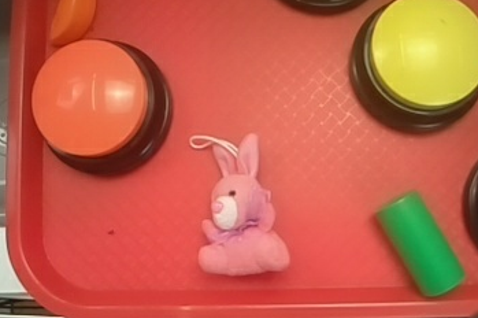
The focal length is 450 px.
The range from the camera to the orange button seen at 89,104 is 26.4 cm.
The physical width of the orange button seen at 89,104 comes out to 7.0 cm.
The distance of the tray seen at 102,247 from the orange button seen at 89,104 is about 9.2 cm.
